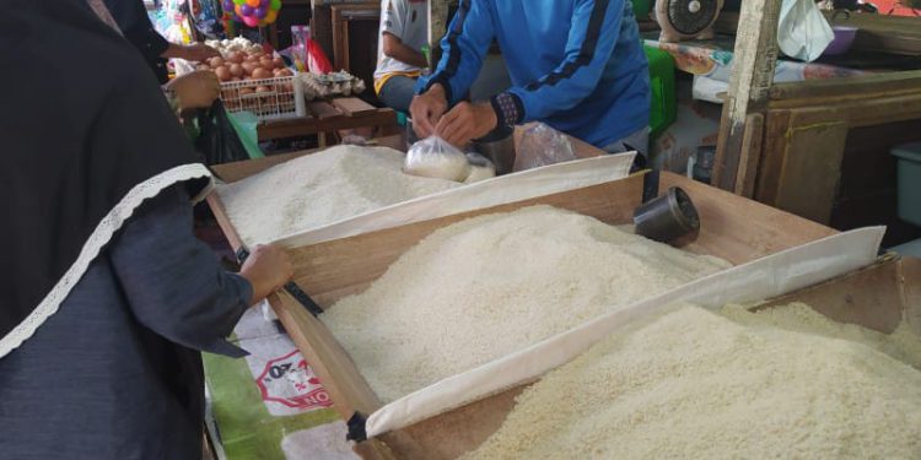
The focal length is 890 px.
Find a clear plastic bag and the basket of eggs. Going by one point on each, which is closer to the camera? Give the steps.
Clear plastic bag: at (436, 160), depth ≈ 193.7 cm
Basket of eggs: at (257, 84), depth ≈ 336.0 cm
Compare the depths: 193.7 < 336.0
Closer: clear plastic bag
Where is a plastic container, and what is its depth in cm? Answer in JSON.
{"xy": [661, 90], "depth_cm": 333.4}
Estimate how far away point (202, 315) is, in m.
1.26
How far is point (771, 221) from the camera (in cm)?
163.7
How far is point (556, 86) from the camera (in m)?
2.10
